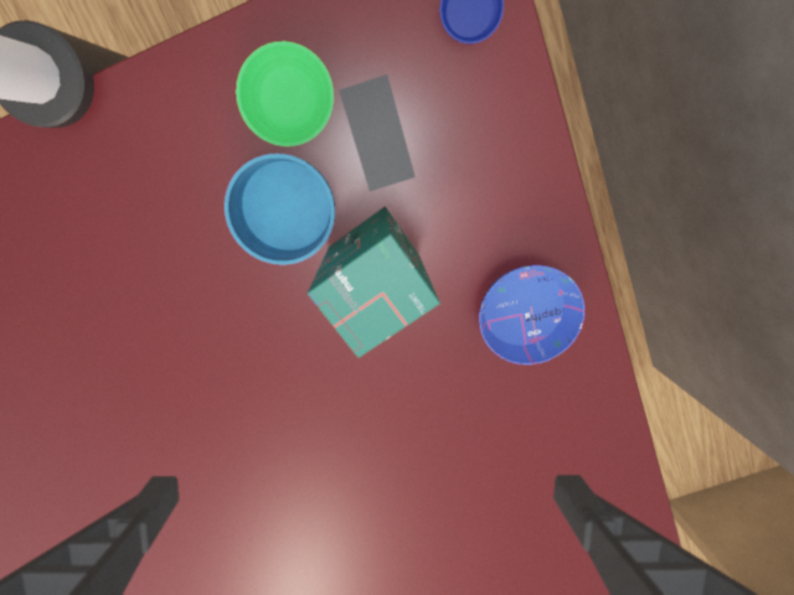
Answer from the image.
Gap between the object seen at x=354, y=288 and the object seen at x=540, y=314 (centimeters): 7.5
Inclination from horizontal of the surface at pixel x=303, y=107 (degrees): 1
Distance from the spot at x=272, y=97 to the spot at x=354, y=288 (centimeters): 23.5
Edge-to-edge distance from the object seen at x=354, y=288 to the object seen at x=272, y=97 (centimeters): 9.3
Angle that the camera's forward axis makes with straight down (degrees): 17
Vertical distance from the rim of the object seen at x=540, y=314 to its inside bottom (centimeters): 2.7
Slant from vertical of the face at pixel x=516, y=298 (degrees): 90
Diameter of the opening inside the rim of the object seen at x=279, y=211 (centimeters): 9.6
